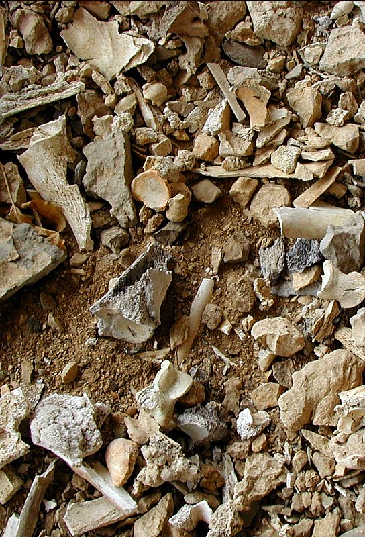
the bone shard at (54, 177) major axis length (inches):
3.5
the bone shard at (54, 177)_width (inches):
1.3
